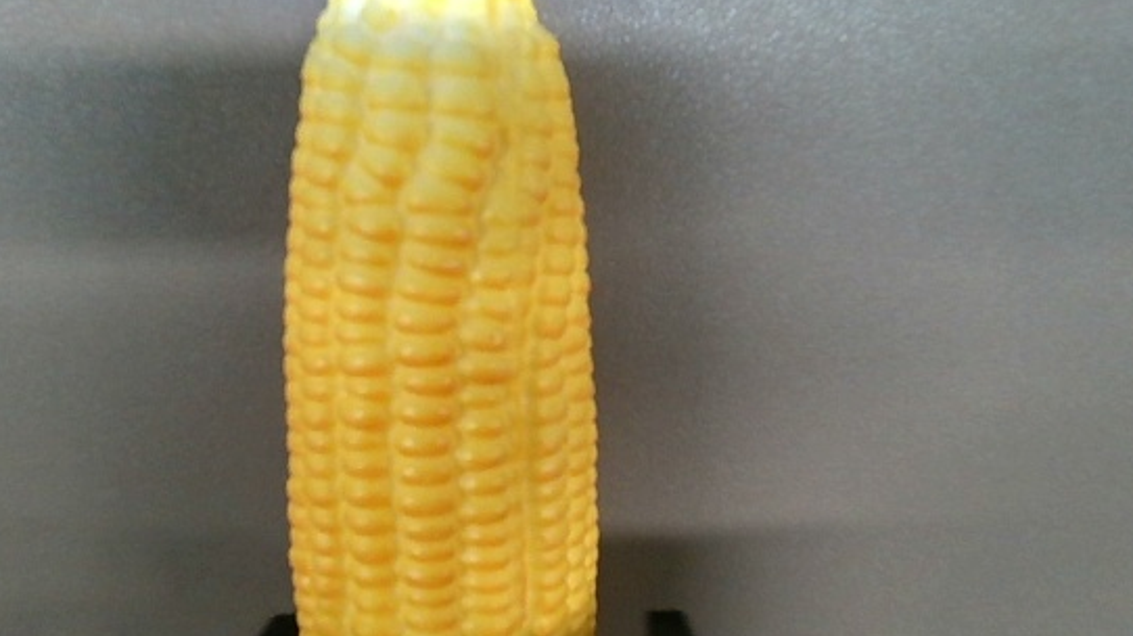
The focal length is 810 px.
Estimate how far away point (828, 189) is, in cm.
12.9
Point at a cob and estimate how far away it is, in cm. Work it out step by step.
Location: (437, 369)
Opposite edges: (284, 346), (587, 340)
Apparent span = sqrt((587 - 284)^2 + (346 - 340)^2) = 303 px
Real span: about 4.4 cm
Depth = focal length * real span / apparent span = 810 * 4.4 / 303 = 11.8 cm
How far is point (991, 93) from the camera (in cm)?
12.3
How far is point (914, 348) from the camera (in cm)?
13.7
